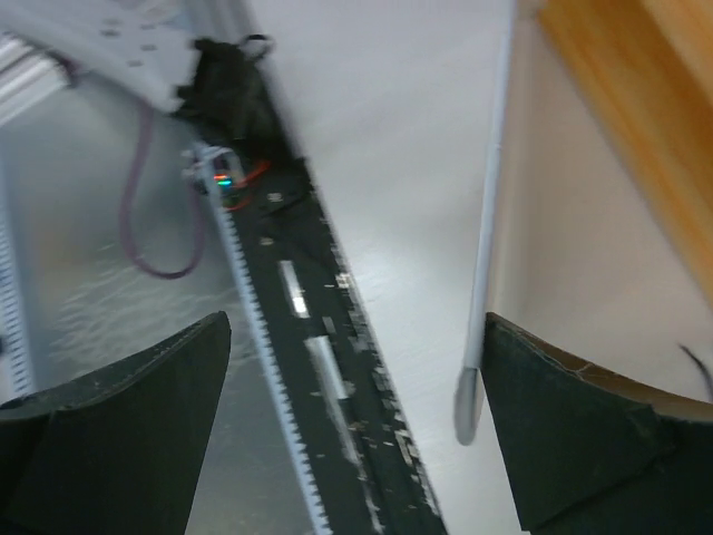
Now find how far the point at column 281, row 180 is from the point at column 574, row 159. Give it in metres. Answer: It's about 0.319 m.
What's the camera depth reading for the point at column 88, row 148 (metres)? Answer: It's about 0.627 m away.
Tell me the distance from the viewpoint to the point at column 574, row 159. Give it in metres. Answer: 0.430 m, roughly.
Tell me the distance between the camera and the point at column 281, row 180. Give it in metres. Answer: Depth: 0.518 m.
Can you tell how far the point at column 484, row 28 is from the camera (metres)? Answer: The point at column 484, row 28 sits about 0.479 m away.
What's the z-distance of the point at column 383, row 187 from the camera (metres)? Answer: Roughly 0.486 m from the viewpoint.
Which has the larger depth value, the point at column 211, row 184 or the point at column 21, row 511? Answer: That would be the point at column 211, row 184.
